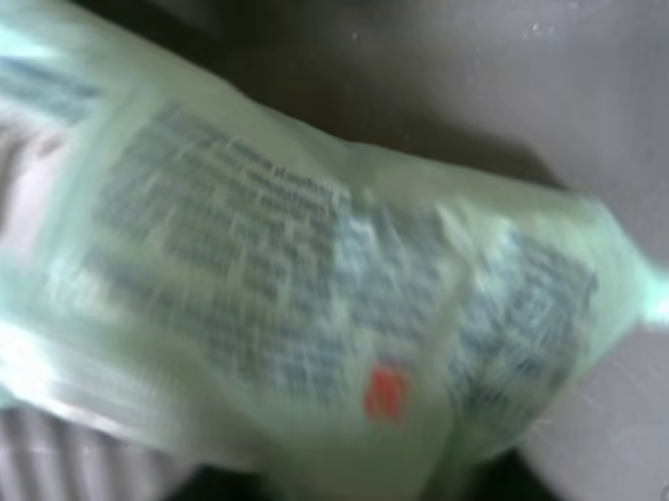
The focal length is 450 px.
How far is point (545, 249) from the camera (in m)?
0.095
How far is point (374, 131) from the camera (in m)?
0.102
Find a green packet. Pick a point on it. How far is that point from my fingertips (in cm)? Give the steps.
Where the fingertips would meet: pixel (356, 412), depth ≈ 9.5 cm
Green packet: pixel (279, 298), depth ≈ 8.5 cm
Forward = object depth − fingertip depth = 8.5 − 9.5 = -1.0 cm
Right of the fingertips ≈ -1.4 cm
Down from the fingertips ≈ -2.5 cm
Total distance = √(forward² + right² + down²) = √((-1.0)² + (-1.4)² + (-2.5)²) = 3.0 cm
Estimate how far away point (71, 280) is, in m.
0.076
